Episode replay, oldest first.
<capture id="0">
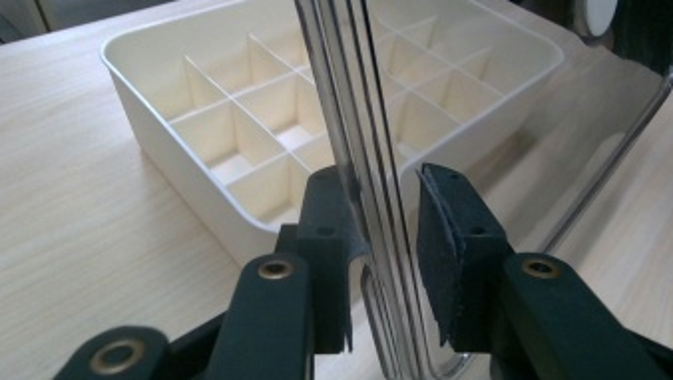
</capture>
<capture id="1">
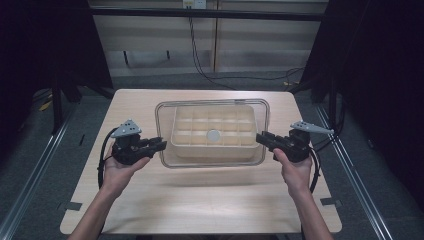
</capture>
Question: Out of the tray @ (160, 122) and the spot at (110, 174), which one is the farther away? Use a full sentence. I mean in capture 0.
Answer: From the camera's viewpoint, the farther of the tray @ (160, 122) and the spot at (110, 174) is the spot at (110, 174).

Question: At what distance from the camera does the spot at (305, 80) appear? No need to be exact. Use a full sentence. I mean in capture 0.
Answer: Seen from the camera, the spot at (305, 80) lies at a depth of 319 mm.

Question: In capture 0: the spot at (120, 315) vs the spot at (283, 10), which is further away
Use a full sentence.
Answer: Looking at the spot at (120, 315) and the spot at (283, 10), the one further back is the spot at (283, 10).

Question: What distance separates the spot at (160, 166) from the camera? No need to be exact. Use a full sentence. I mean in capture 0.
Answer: Along the camera's viewing axis, the spot at (160, 166) is 296 mm out.

